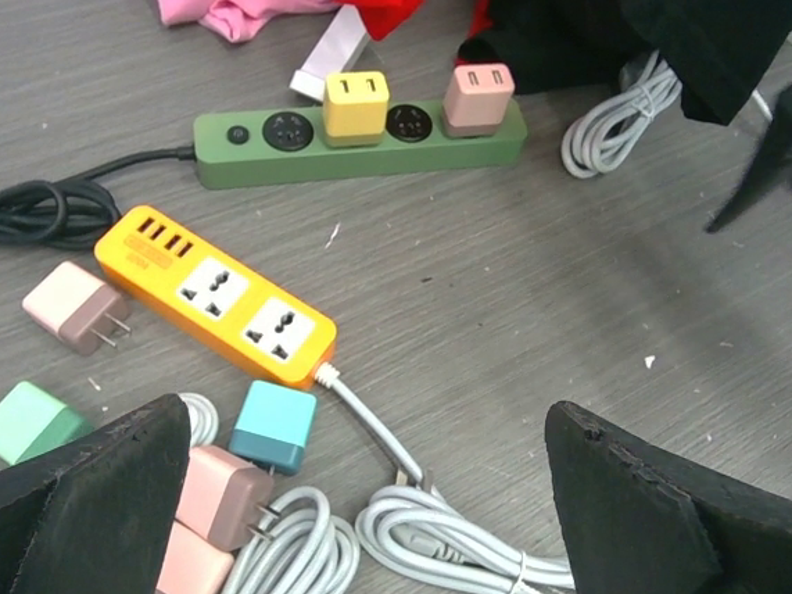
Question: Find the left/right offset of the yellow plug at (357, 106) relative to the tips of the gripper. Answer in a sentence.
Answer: Seen from the wrist camera, the yellow plug at (357, 106) is offset from the fingertips by 0.009 m to the left.

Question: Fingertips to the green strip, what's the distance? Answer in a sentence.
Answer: The straight-line distance between the gripper tips and the green strip is 0.322 m.

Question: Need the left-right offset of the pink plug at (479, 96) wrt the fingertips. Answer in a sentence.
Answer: Seen from the wrist camera, the pink plug at (479, 96) is offset from the fingertips by 0.073 m to the right.

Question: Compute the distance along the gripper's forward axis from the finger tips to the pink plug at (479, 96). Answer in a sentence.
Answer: Measured along the approach axis, the fingertips are short of the pink plug at (479, 96) by 0.303 m.

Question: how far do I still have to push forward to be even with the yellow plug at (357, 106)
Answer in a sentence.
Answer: Depth-wise, along the approach, the yellow plug at (357, 106) lies in front of the fingers by 0.283 m.

